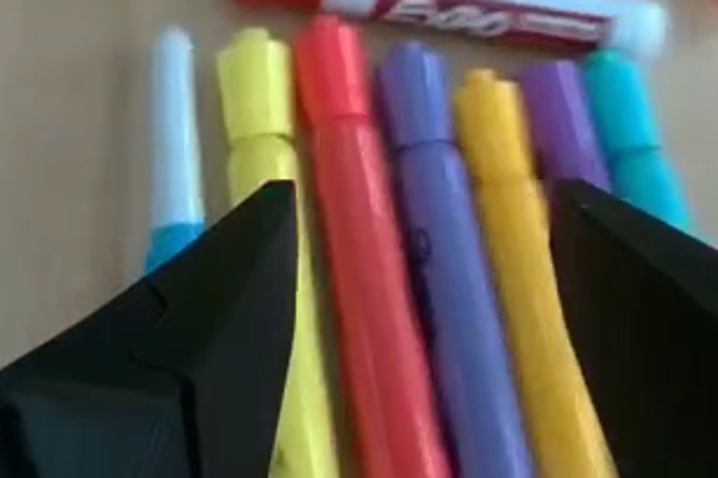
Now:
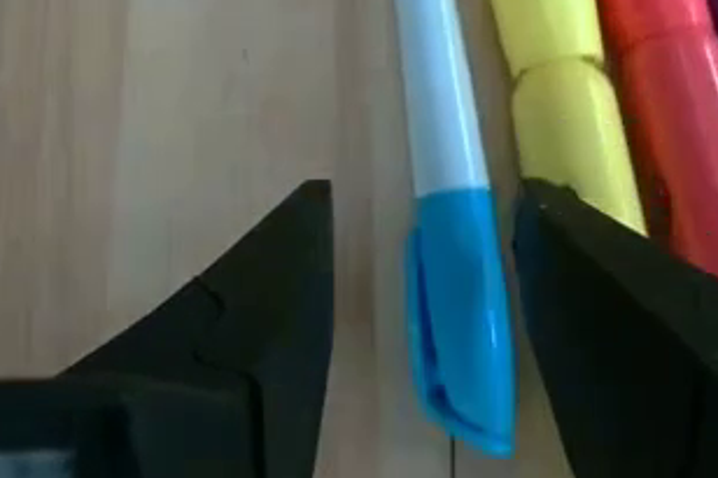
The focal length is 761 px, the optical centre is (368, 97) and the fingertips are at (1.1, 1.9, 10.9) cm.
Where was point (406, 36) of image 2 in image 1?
[154, 113]
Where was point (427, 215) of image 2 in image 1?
[157, 243]
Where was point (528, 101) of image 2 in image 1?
[237, 163]
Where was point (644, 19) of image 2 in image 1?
[323, 109]
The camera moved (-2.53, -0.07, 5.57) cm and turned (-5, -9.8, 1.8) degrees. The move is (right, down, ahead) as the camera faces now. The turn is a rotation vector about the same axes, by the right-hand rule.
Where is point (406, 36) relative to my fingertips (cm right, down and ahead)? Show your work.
Same point in image 1: (154, 113)
Lens distortion: small
With the camera's turn undone = (154, 113) rotated by (5, 9.8, -1.8) degrees = (289, 51)
Shift in x = 289 − 406 = -117 px
Pixels from centre = 289 − 368 = -79 px
Depth = (focal length × move right − pixels from centre × move ahead) / shift = (761 × (-2.53) − (-79) × 5.57) / (-117) = (-1925.33 − (-440.03)) / (-117) = -1485.3 / (-117) = 12.7 cm
Right of the camera = (x − centre x) × depth / focal length = (406 − 368) × 12.7 / 761 = 0.6 cm
Down from the camera = (y − centre y) × depth / focal length = (36 − 97) × 12.7 / 761 = -1.0 cm
Offset = (right, down, depth) − fingertips = (0.6, -1.0, 12.7) − (1.1, 1.9, 10.9) = (-0.5, -2.9, 1.8) cm
Is that point where the fingertips would close? no
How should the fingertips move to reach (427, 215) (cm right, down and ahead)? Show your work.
Same point in image 1: (157, 243)
Lens distortion: small
With the camera's turn undone = (157, 243) rotated by (5, 9.8, -1.8) degrees = (297, 176)
Shift in x = 297 − 427 = -130 px
Pixels from centre = 297 − 368 = -71 px
Depth = (focal length × move right − pixels from centre × move ahead) / shift = (761 × (-2.53) − (-71) × 5.57) / (-130) = (-1925.33 − (-395.47)) / (-130) = -1529.86 / (-130) = 11.8 cm
Right of the camera = (x − centre x) × depth / focal length = (427 − 368) × 11.8 / 761 = 0.9 cm
Down from the camera = (y − centre y) × depth / focal length = (215 − 97) × 11.8 / 761 = 1.8 cm
Offset = (right, down, depth) − fingertips = (0.9, 1.8, 11.8) − (1.1, 1.9, 10.9) = (-0.2, -0.1, 0.9) cm
Is that point where the fingertips would close? maybe
